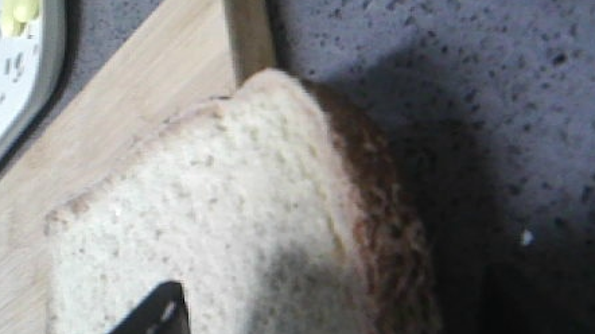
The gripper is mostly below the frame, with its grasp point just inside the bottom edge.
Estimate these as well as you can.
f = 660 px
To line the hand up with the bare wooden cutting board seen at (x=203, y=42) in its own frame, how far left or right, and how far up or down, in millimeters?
Move 40 millimeters left and 29 millimeters up.

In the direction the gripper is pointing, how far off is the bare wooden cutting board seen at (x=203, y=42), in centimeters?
9.7 centimeters more.

